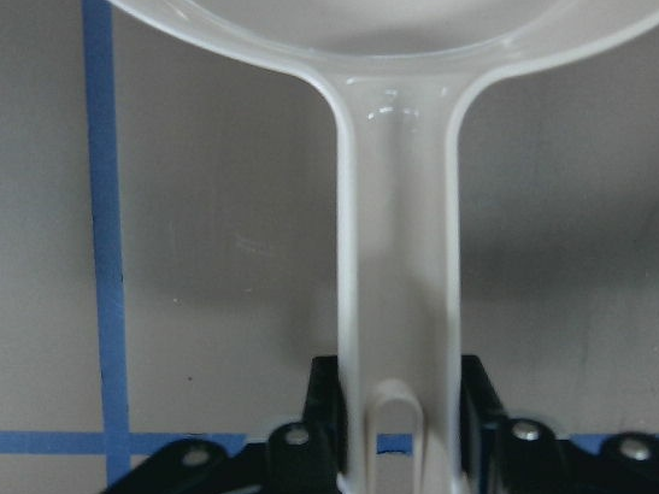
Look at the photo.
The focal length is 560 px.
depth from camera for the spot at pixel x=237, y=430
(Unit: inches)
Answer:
9.1 inches.
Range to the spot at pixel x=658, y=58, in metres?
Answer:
0.207 metres.
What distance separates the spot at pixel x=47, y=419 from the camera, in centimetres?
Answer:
22.9 centimetres.
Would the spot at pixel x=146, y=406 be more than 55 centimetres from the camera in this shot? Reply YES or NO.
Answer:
NO.
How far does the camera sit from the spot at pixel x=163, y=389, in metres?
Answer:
0.228 metres.
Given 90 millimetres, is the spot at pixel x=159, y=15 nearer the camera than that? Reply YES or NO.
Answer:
NO.
